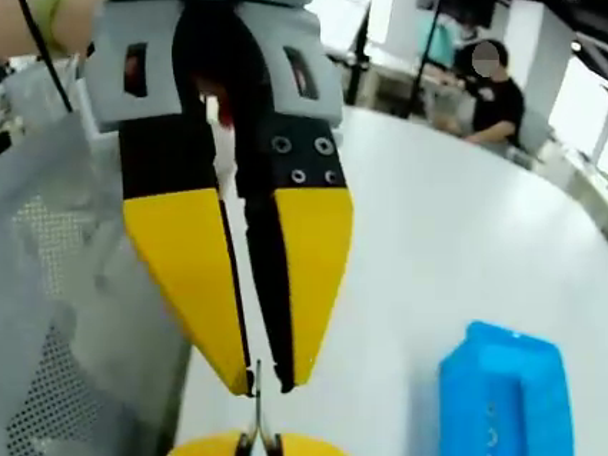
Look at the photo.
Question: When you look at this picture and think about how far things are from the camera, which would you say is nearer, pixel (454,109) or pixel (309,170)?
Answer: Pixel (309,170)

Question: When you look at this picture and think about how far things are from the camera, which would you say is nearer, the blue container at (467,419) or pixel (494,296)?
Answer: The blue container at (467,419)

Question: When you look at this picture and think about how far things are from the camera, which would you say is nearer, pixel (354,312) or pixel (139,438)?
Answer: Pixel (139,438)

